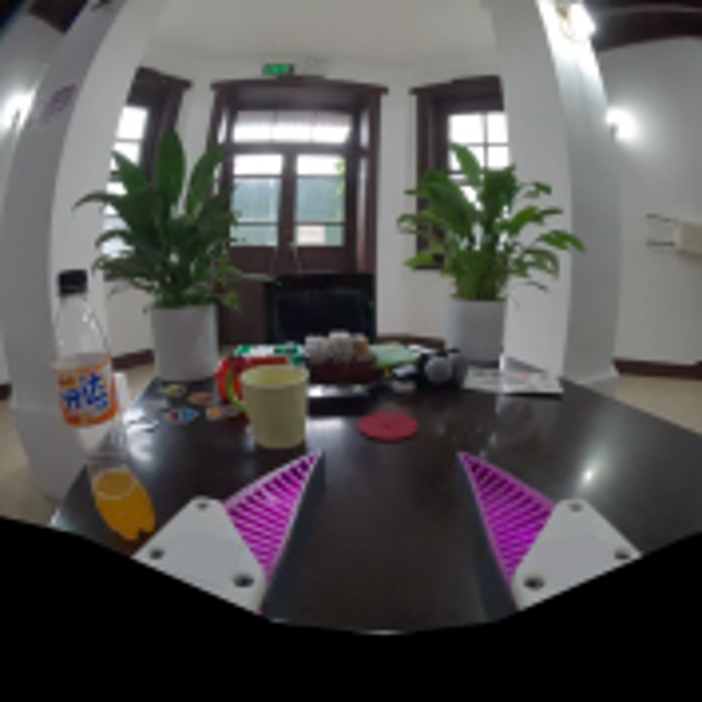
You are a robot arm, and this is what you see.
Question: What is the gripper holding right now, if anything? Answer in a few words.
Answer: nothing, it's empty

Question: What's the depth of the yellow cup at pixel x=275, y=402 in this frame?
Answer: 0.42 m

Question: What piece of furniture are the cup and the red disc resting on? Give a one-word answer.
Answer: table

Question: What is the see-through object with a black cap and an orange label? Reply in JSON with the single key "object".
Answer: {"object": "bottle"}

